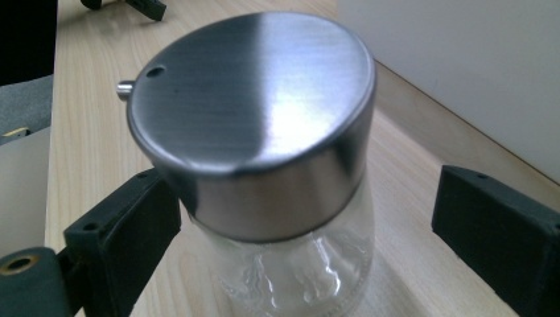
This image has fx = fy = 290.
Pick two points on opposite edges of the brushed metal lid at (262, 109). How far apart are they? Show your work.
True size ≈ 5.6 cm
Endpoints: (202, 28), (338, 212)
Size in pixels = √((338 - 202)² + (212 - 28)²) = 229 px
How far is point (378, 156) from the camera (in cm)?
16.9
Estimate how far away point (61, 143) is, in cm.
21.9
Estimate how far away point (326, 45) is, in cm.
6.2
